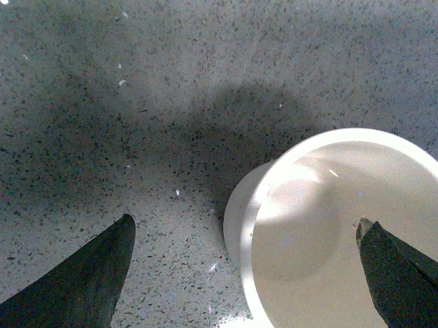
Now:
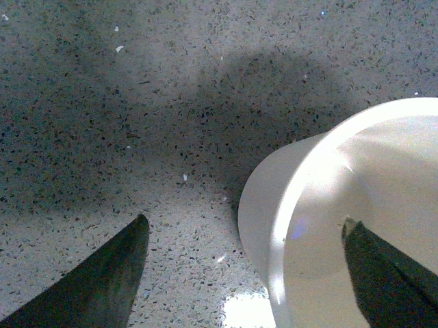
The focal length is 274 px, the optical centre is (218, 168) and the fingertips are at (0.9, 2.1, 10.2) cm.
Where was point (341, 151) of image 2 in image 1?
[311, 168]
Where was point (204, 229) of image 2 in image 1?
[194, 237]
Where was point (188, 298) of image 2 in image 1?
[180, 300]
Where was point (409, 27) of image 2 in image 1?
[366, 65]
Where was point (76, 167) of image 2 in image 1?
[83, 183]
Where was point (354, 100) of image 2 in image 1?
[322, 125]
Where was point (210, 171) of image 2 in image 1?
[199, 187]
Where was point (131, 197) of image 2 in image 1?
[130, 210]
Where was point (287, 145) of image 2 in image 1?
[264, 163]
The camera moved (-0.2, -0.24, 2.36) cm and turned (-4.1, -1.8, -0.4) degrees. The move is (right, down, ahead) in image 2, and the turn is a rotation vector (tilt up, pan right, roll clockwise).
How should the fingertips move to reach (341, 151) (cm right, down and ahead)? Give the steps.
In image 1: (311, 168)
Lens distortion: small
With the camera's turn undone = (311, 168) rotated by (4.1, 1.8, 0.4) degrees = (321, 149)
Parallax in x = 321 - 341 = -20 px
Pixels from centre = 321 - 218 = 103 px
Depth = (focal length * move right - pixels from centre * move ahead) / parallax = (274 * (-0.2) - 103 * 2.36) / (-20) = (-54.8 - 243.08) / (-20) = -297.88 / (-20) = 14.9 cm
Right of the camera = (x - centre x) * depth / focal length = (341 - 218) * 14.9 / 274 = 6.7 cm
Down from the camera = (y - centre y) * depth / focal length = (151 - 168) * 14.9 / 274 = -0.9 cm
From the fingertips = (right, down, depth) - fingertips = (6.7, -0.9, 14.9) - (0.9, 2.1, 10.2) = (5.8, -3.0, 4.7) cm
If I closed now, would that point be between the fingertips? no
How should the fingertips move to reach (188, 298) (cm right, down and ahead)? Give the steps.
In image 1: (180, 300)
Lens distortion: small
With the camera's turn undone = (180, 300) rotated by (4.1, 1.8, 0.4) degrees = (189, 276)
Parallax in y = 276 - 298 = -22 px
Pixels from centre = 276 - 168 = 108 px
Depth = (focal length * move down - pixels from centre * move ahead) / parallax = (274 * (-0.24) - 108 * 2.36) / (-22) = (-65.76 - 254.88) / (-22) = -320.64 / (-22) = 14.6 cm
Right of the camera = (x - centre x) * depth / focal length = (188 - 218) * 14.6 / 274 = -1.6 cm
Down from the camera = (y - centre y) * depth / focal length = (298 - 168) * 14.6 / 274 = 6.9 cm
From the fingertips = (right, down, depth) - fingertips = (-1.6, 6.9, 14.6) - (0.9, 2.1, 10.2) = (-2.5, 4.8, 4.4) cm
If I closed now, would that point be between the fingertips? no
